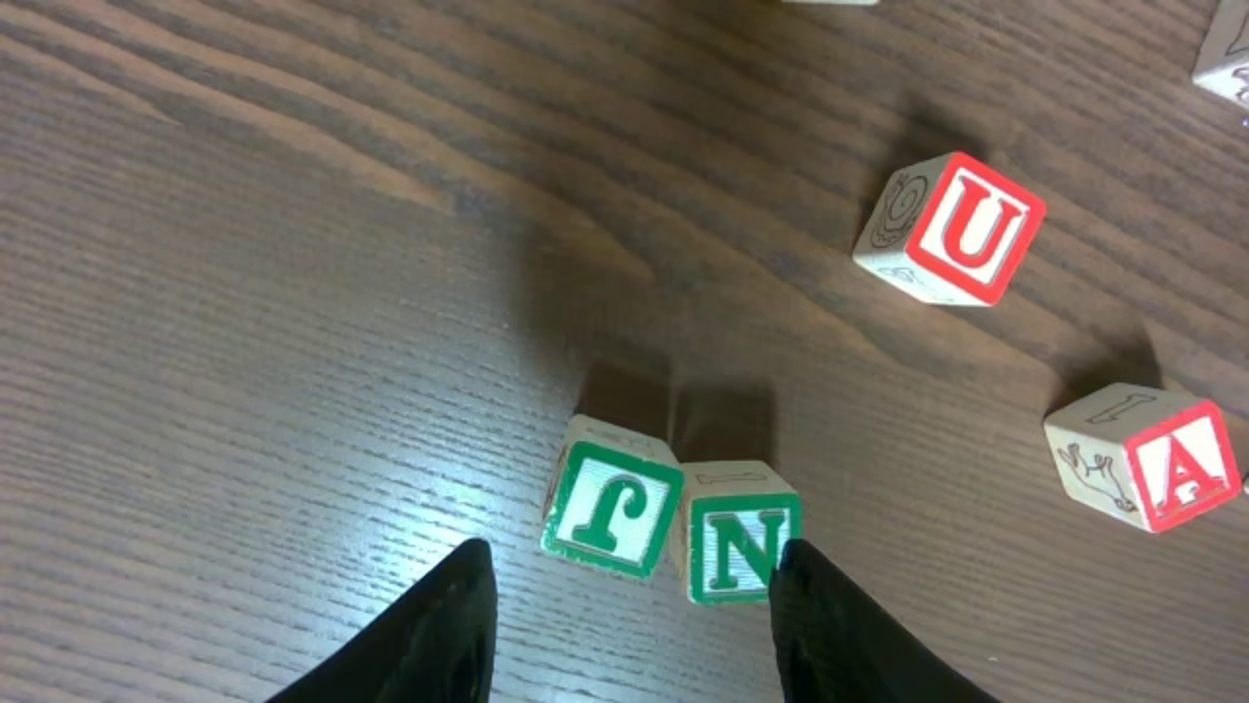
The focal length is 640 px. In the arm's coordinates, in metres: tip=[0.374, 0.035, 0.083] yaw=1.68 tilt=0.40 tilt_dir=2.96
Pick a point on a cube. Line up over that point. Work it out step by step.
Cube: at (613, 495)
Spot straight below the gripper: (593, 471)
Gap right in the picture ~ 0.005 m
Gap up in the picture ~ -0.007 m
Picture right, in the arm's axes = (cos(yaw), sin(yaw)) = (cos(1.68), sin(1.68)) = (-0.109, 0.994)
Picture up, in the arm's axes = (-sin(yaw), cos(yaw)) = (-0.994, -0.109)
Move = gap right * picture right + gap up * picture up = 0.005 * (-0.109, 0.994) + (-0.007) * (-0.994, -0.109) = (0.006, 0.006) m
New position = tip + move = (0.374, 0.035) + (0.006, 0.006) = (0.380, 0.041) m
Length of the move = sqrt(0.006**2 + 0.006**2) = 0.008 m
Lined up before the move (within 0.02 m)? 0.008 < 0.02, so yes
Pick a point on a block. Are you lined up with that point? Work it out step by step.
Block: at (957, 221)
Spot straight below the gripper: (593, 471)
Gap right in the picture ~ 0.092 m
Gap up in the picture ~ 0.062 m
Picture right, in the arm's axes = (cos(yaw), sin(yaw)) = (cos(1.68), sin(1.68)) = (-0.109, 0.994)
Picture up, in the arm's axes = (-sin(yaw), cos(yaw)) = (-0.994, -0.109)
Move = gap right * picture right + gap up * picture up = 0.092 * (-0.109, 0.994) + 0.062 * (-0.994, -0.109) = (-0.072, 0.085) m
New position = tip + move = (0.374, 0.035) + (-0.072, 0.085) = (0.302, 0.120) m
Length of the move = sqrt((-0.072)**2 + 0.085**2) = 0.111 m
Lined up (within 0.02 m)? 0.111 >= 0.02, so no
